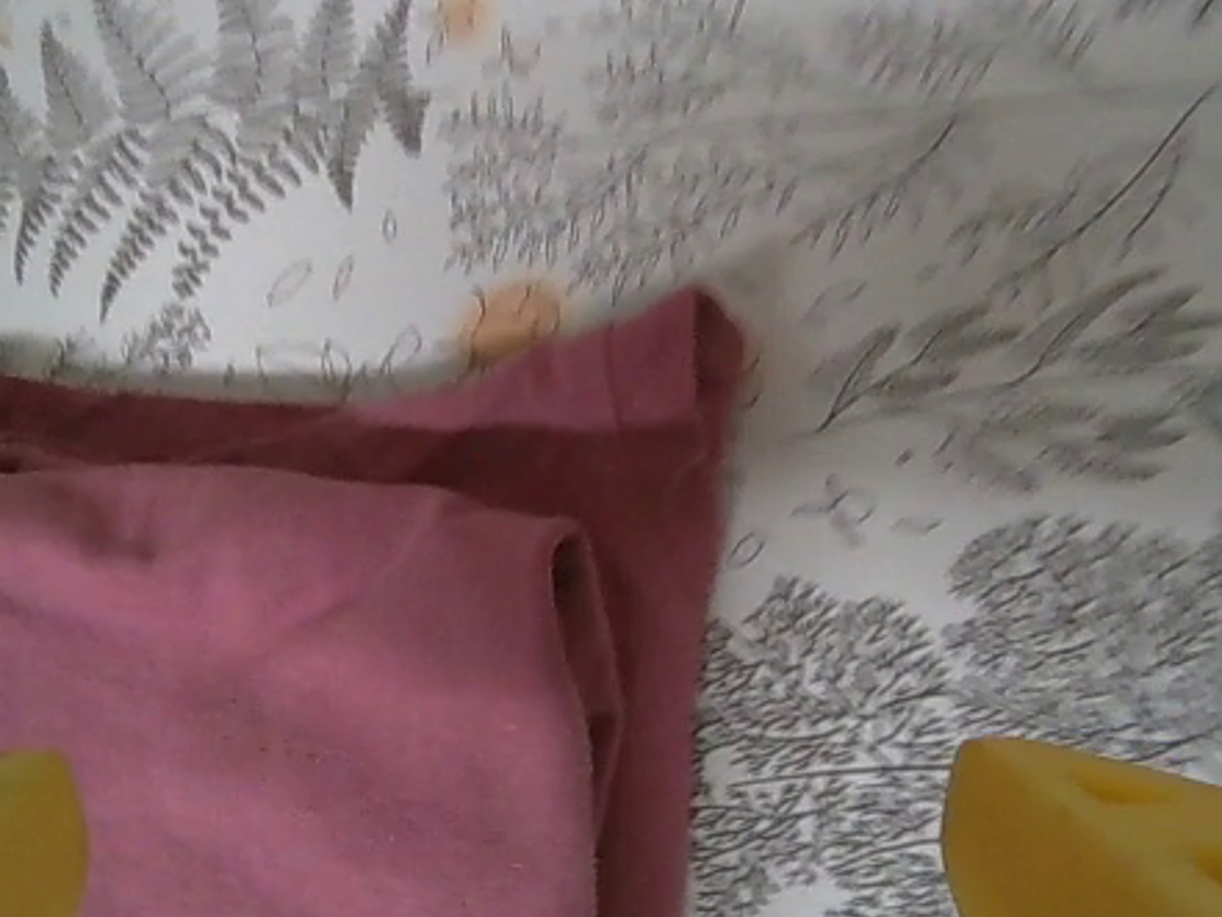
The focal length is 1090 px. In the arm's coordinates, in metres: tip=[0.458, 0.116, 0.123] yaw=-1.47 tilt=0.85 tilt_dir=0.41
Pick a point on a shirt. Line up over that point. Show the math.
Shirt: pixel (217, 746)
Going straight down, the gripper lands at: (705, 788)
Error right in the picture ~ -0.070 m
Error up in the picture ~ 0.007 m
Picture right, in the arm's axes = (cos(yaw), sin(yaw)) = (cos(-1.47), sin(-1.47)) = (0.101, -0.995)
Picture up, in the arm's axes = (-sin(yaw), cos(yaw)) = (0.995, 0.101)
Move = error right * picture right + error up * picture up = -0.070 * (0.101, -0.995) + 0.007 * (0.995, 0.101) = (0.000, 0.070) m
Target = tip + move = (0.458, 0.116) + (0.000, 0.070) = (0.458, 0.186) m
Length of the move = sqrt(0.000**2 + 0.070**2) = 0.070 m
Lined up to begin with (within 0.02 m)? 0.070 >= 0.02, so no
